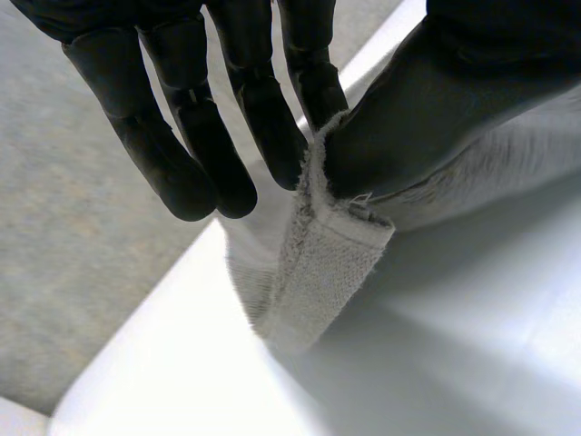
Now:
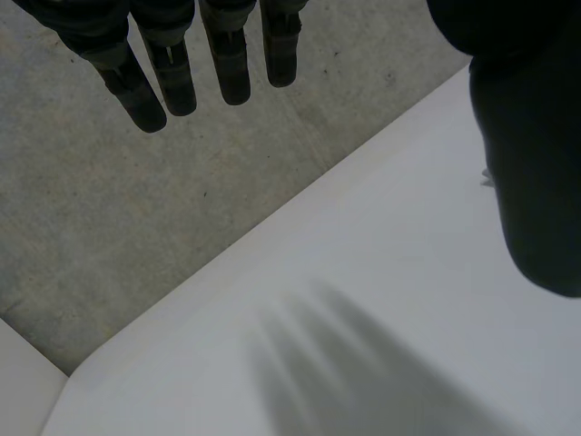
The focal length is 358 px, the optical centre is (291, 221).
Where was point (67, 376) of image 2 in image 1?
[47, 416]
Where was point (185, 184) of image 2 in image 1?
[131, 192]
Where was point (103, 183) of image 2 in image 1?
[39, 208]
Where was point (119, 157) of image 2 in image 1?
[51, 177]
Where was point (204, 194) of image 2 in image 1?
[153, 199]
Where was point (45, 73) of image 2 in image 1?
out of view
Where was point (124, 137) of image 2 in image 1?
[52, 155]
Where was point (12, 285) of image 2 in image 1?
out of view
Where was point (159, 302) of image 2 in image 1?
[130, 317]
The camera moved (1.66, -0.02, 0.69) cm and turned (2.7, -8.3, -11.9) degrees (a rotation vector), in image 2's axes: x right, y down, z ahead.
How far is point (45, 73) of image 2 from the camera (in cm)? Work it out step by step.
In image 1: out of view, so can't triangulate
Estimated depth ≈ 51.5 cm
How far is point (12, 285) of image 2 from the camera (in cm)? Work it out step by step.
In image 1: out of view, so can't triangulate
Estimated depth ≈ 54.6 cm
